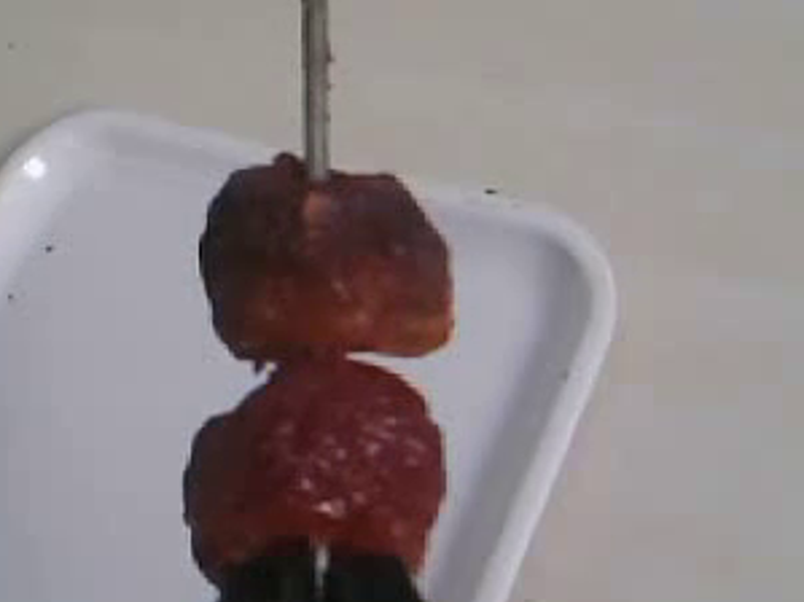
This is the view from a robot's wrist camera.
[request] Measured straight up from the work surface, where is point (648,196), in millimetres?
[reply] 0
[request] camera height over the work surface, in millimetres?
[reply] 293
